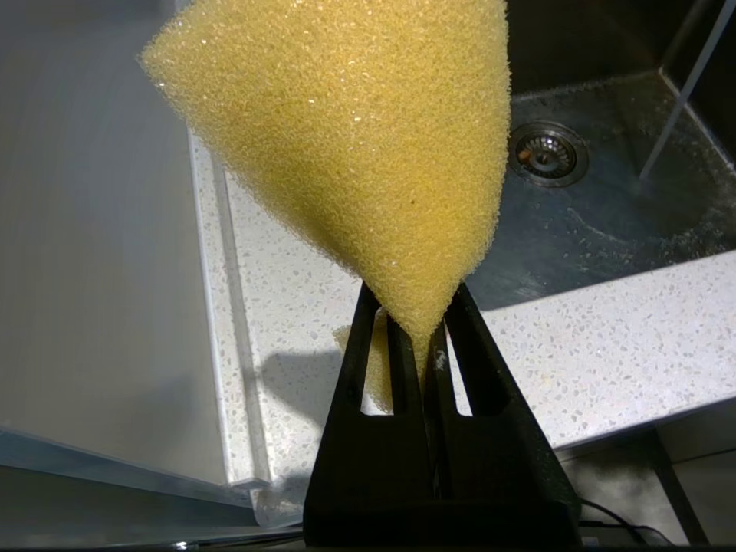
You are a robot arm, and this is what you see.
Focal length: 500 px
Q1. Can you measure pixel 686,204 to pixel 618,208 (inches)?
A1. About 3.6 inches

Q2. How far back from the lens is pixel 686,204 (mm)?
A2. About 656 millimeters

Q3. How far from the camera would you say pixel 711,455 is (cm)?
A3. About 91.1 centimeters

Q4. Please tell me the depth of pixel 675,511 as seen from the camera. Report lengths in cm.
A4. About 105.8 centimeters

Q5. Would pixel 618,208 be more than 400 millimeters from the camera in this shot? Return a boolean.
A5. True

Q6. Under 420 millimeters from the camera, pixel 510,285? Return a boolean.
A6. False

